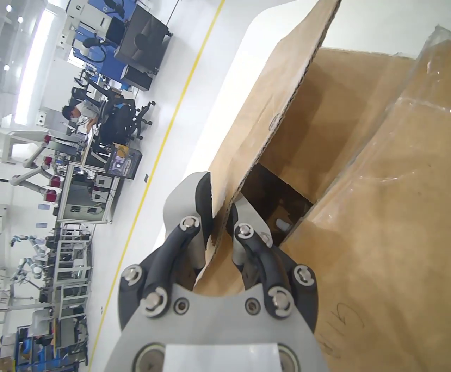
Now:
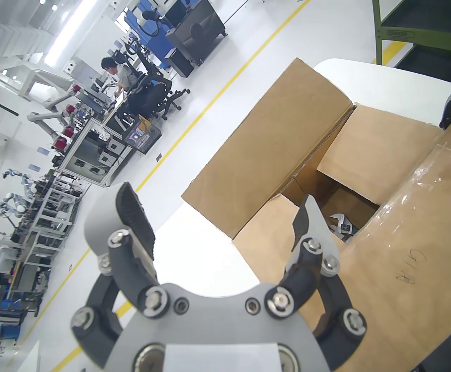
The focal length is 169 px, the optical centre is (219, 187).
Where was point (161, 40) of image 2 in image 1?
[111, 62]
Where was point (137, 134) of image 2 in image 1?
[119, 162]
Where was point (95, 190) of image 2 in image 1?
[101, 229]
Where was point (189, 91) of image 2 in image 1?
[154, 103]
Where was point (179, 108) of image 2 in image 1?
[150, 123]
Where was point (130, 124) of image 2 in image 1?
[108, 155]
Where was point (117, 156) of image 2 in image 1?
[109, 190]
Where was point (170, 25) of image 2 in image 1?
[115, 45]
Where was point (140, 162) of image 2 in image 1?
[131, 188]
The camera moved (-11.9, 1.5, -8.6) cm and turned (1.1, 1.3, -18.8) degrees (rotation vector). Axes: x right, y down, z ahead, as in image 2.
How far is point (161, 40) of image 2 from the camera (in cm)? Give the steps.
In image 1: (111, 62)
Lens distortion: too large to triangulate
Estimated depth ~ 344.0 cm
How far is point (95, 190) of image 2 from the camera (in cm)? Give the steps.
In image 1: (101, 229)
Lens distortion: small
Corrected for the turn = (101, 229) rotated by (-1.1, -1.3, 18.8) degrees = (87, 191)
Disparity in x = 87 - 95 = -8 px, too small to triangulate
Estimated depth ~ 381.1 cm
